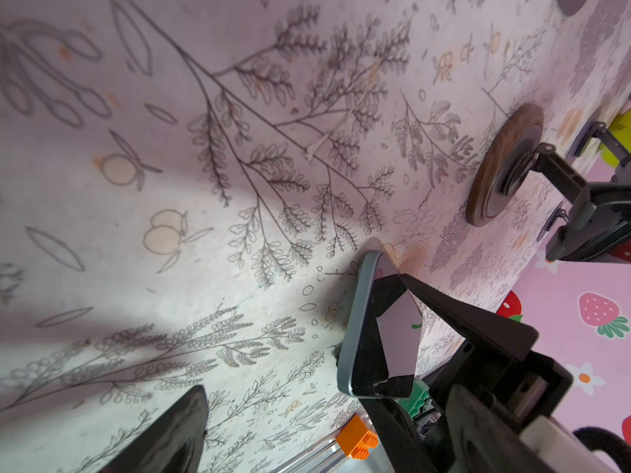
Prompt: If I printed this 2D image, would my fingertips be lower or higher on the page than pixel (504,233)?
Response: The fingertips are lower in the 2D image.

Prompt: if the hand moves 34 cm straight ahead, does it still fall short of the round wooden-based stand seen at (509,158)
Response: nope

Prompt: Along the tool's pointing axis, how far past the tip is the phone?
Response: The remaining forward travel before the fingers are even with the phone is 5.3 cm.

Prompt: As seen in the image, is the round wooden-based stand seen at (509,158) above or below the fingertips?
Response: The round wooden-based stand seen at (509,158) appears above the fingertips in the image.

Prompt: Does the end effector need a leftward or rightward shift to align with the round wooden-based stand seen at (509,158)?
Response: Relative to the gripper, the round wooden-based stand seen at (509,158) is on the right.

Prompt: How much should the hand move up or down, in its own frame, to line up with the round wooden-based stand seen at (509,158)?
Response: On the wrist cam picture, the round wooden-based stand seen at (509,158) is away from where the fingers aim, vertically, by 5.5 cm up.

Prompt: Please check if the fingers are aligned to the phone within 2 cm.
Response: nope

